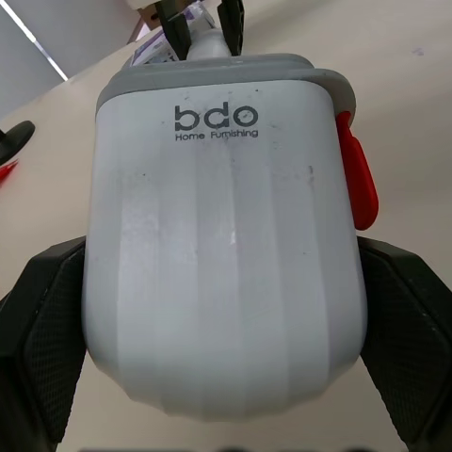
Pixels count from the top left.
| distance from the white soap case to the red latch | 4.5 cm |
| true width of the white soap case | 5.9 cm |
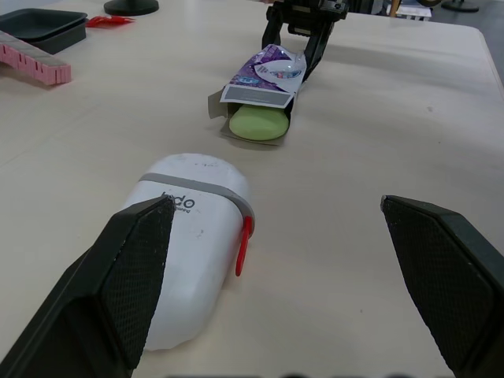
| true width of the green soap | 3.0 cm |
